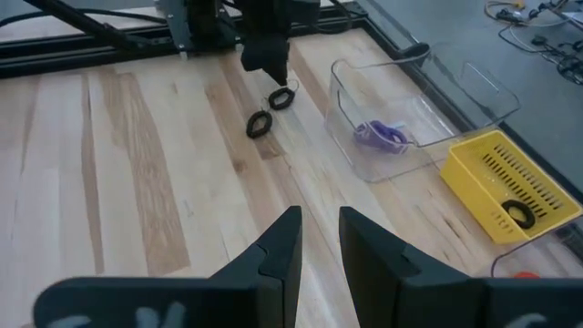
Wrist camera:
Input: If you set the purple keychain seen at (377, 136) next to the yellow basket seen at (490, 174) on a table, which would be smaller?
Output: the purple keychain
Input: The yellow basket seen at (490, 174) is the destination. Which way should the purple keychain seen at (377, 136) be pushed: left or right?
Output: right
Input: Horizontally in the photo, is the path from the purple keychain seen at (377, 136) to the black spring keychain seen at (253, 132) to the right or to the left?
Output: left
